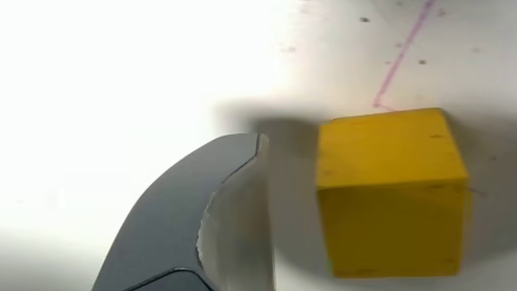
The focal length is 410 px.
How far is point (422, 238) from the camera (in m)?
0.116
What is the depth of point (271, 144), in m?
0.157
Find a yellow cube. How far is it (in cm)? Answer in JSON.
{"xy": [393, 175], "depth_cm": 11.2}
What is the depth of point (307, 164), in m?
0.160
